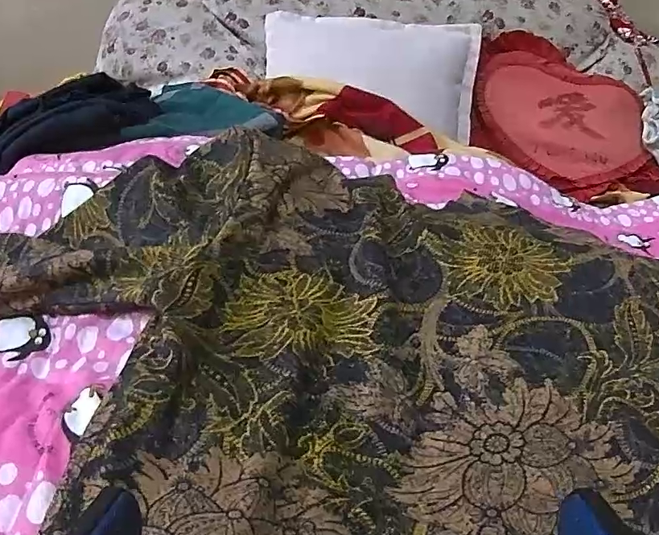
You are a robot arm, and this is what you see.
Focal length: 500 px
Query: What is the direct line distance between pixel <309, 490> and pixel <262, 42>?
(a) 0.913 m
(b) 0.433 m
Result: a
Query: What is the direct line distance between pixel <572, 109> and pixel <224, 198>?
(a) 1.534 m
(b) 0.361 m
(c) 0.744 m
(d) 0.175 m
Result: c
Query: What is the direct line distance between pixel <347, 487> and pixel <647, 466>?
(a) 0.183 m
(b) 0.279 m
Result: a
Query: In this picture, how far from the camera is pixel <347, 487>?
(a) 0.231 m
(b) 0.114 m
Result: a
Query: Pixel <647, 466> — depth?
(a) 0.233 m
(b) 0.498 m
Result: a
